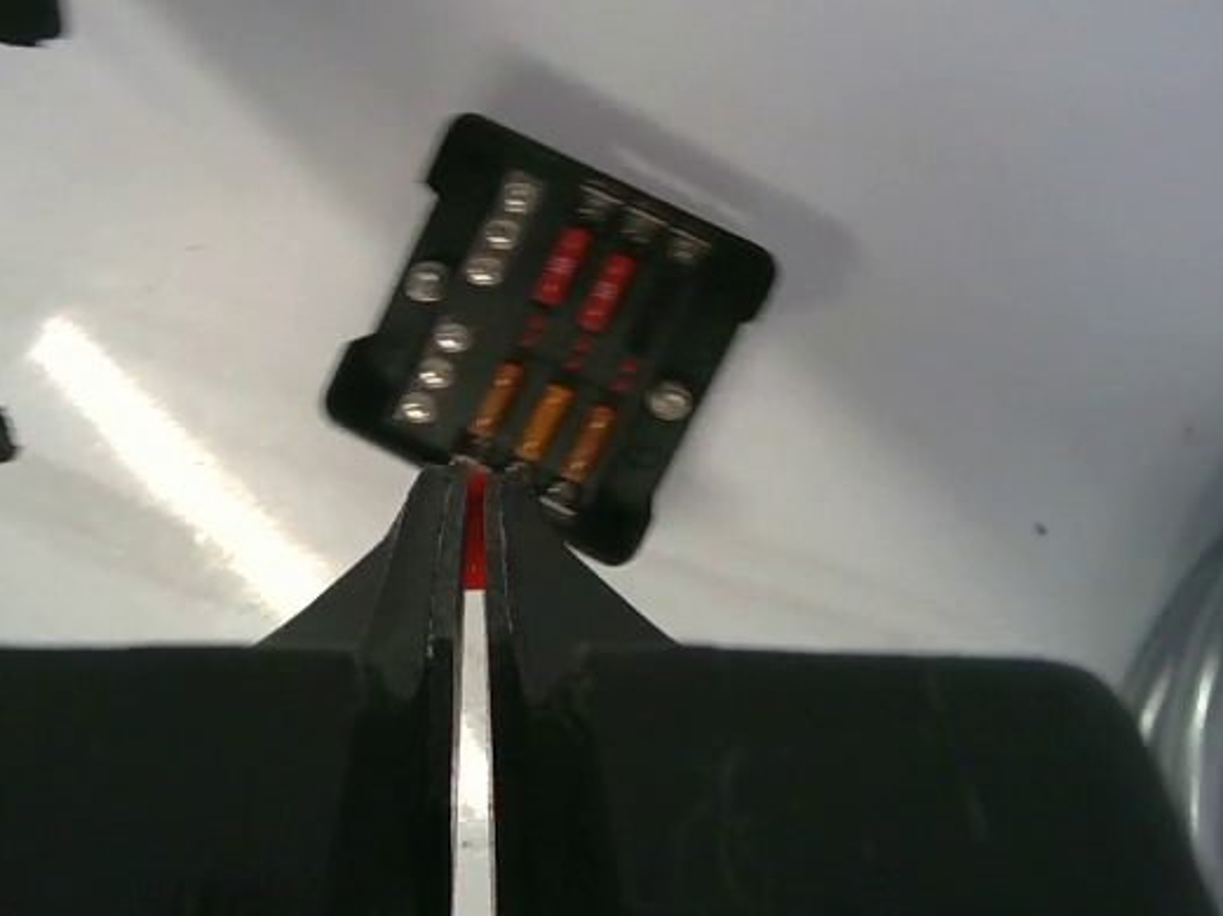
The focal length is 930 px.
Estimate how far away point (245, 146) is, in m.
0.265
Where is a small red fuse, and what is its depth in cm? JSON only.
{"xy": [618, 266], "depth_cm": 22.2}
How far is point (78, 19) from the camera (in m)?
0.271
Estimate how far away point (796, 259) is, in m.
0.245
